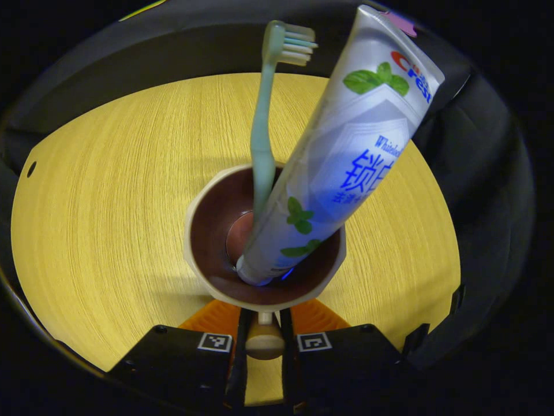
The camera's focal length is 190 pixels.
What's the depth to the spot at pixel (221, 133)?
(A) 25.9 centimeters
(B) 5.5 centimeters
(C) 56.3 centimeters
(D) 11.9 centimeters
A
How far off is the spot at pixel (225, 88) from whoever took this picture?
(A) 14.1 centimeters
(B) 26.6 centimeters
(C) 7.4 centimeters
B
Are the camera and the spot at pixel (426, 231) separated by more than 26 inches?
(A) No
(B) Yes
A
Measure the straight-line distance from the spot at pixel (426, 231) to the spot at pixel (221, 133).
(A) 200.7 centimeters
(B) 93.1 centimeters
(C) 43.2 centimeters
C
